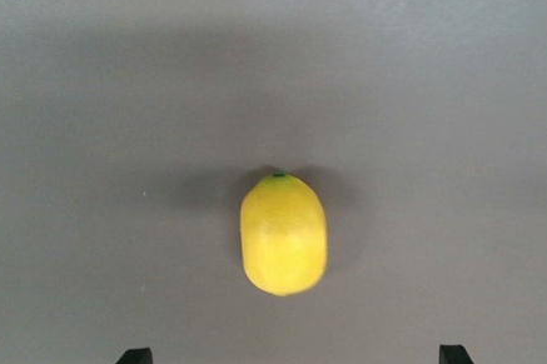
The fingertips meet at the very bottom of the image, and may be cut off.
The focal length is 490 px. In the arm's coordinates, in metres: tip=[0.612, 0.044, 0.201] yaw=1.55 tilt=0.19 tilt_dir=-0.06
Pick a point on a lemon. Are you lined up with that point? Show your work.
Lemon: pixel (283, 232)
Spot straight below the gripper: (312, 188)
Error right in the image ≈ -0.019 m
Error up in the image ≈ -0.021 m
Image right, in the arm's axes = (cos(yaw), sin(yaw)) = (cos(1.55), sin(1.55)) = (0.021, 1.000)
Image up, in the arm's axes = (-sin(yaw), cos(yaw)) = (-1.000, 0.021)
Move = error right × image right + error up × image up = -0.019 × (0.021, 1.000) + (-0.021) × (-1.000, 0.021) = (0.021, -0.019) m
Goal = tip + move = (0.612, 0.044) + (0.021, -0.019) = (0.633, 0.025) m
Length of the move = √(0.021² + (-0.019)²) = 0.028 m
Lined up (within 0.02 m)? 0.028 ≥ 0.02, so no
